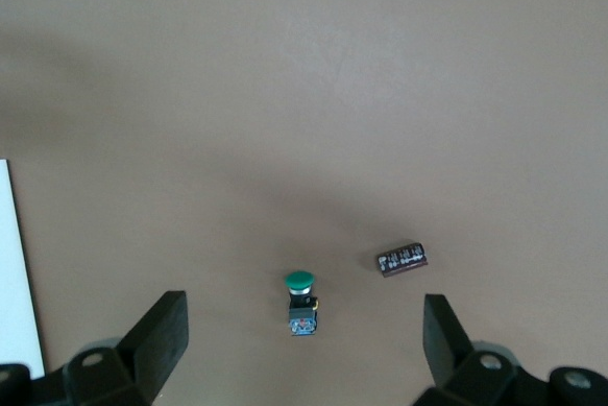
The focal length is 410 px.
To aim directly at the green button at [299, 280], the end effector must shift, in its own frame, down.
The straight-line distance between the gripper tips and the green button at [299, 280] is 388 mm.
